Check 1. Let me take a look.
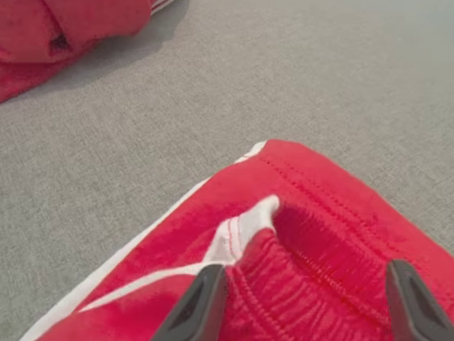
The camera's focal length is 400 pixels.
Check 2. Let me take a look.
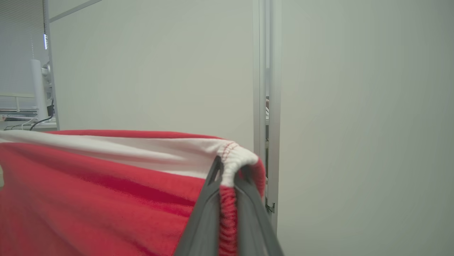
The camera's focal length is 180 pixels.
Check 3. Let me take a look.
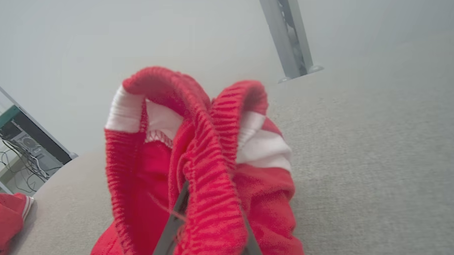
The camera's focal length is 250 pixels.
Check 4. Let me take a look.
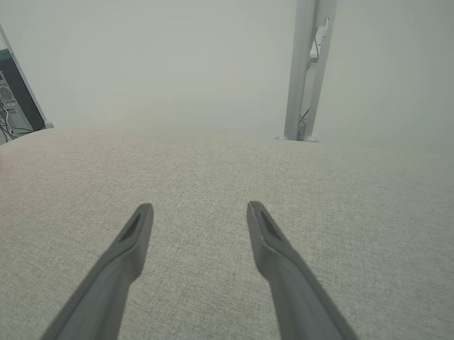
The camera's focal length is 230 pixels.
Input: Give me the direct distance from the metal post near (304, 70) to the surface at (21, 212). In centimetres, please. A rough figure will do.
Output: 60 cm
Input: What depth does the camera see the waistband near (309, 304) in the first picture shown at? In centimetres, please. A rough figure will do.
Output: 10 cm
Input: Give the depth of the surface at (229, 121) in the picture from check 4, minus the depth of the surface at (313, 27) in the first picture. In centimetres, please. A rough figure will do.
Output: 36 cm
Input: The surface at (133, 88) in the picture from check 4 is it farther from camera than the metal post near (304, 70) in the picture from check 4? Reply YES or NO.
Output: YES
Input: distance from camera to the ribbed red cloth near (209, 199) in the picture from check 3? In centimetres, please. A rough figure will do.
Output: 7 cm
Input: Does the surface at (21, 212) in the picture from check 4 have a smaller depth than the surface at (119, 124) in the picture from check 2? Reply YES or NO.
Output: YES
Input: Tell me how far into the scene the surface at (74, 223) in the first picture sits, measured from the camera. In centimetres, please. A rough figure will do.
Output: 19 cm
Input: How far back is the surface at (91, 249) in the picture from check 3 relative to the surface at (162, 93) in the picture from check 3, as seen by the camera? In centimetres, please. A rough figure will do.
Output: 14 cm
